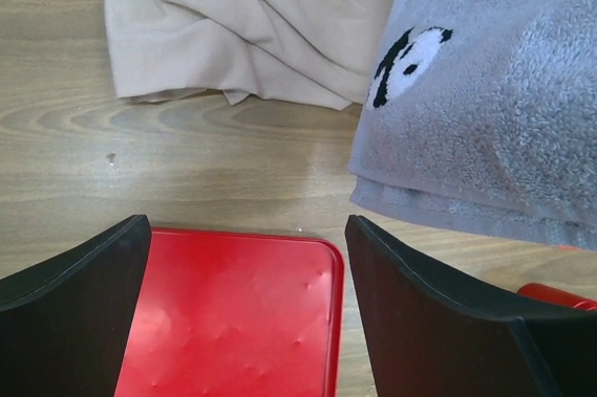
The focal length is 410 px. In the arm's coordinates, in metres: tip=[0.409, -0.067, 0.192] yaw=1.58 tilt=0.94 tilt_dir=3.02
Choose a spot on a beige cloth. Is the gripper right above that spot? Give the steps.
Beige cloth: at (267, 7)
Spot straight below the gripper: (217, 208)
Gap right in the picture ≈ 0.033 m
Gap up in the picture ≈ 0.150 m
Picture right, in the arm's axes = (cos(yaw), sin(yaw)) = (cos(1.58), sin(1.58)) = (-0.009, 1.000)
Picture up, in the arm's axes = (-sin(yaw), cos(yaw)) = (-1.000, -0.009)
Move = gap right × picture right + gap up × picture up = 0.033 × (-0.009, 1.000) + 0.150 × (-1.000, -0.009) = (-0.150, 0.032) m
Goal = tip + move = (0.409, -0.067) + (-0.150, 0.032) = (0.259, -0.035) m
Distance to move = √((-0.150)² + 0.032²) = 0.153 m
Lined up (within 0.02 m)? 0.153 ≥ 0.02, so no
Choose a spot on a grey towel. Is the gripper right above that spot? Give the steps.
Grey towel: at (476, 138)
Spot straight below the gripper: (217, 208)
Gap right in the picture ≈ 0.064 m
Gap up in the picture ≈ 0.027 m
Picture right, in the arm's axes = (cos(yaw), sin(yaw)) = (cos(1.58), sin(1.58)) = (-0.009, 1.000)
Picture up, in the arm's axes = (-sin(yaw), cos(yaw)) = (-1.000, -0.009)
Move = gap right × picture right + gap up × picture up = 0.064 × (-0.009, 1.000) + 0.027 × (-1.000, -0.009) = (-0.028, 0.064) m
Goal = tip + move = (0.409, -0.067) + (-0.028, 0.064) = (0.381, -0.003) m
Distance to move = √((-0.028)² + 0.064²) = 0.070 m
Lined up (within 0.02 m)? 0.070 ≥ 0.02, so no
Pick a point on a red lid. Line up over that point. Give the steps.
Red lid: at (236, 327)
Spot straight below the gripper: (217, 208)
Gap right in the picture ≈ 0.015 m
Gap up in the picture ≈ -0.092 m
Picture right, in the arm's axes = (cos(yaw), sin(yaw)) = (cos(1.58), sin(1.58)) = (-0.009, 1.000)
Picture up, in the arm's axes = (-sin(yaw), cos(yaw)) = (-1.000, -0.009)
Move = gap right × picture right + gap up × picture up = 0.015 × (-0.009, 1.000) + (-0.092) × (-1.000, -0.009) = (0.092, 0.016) m
Goal = tip + move = (0.409, -0.067) + (0.092, 0.016) = (0.501, -0.051) m
Distance to move = √(0.092² + 0.016²) = 0.093 m
Lined up before moving (within 0.02 m)? 0.093 ≥ 0.02, so no
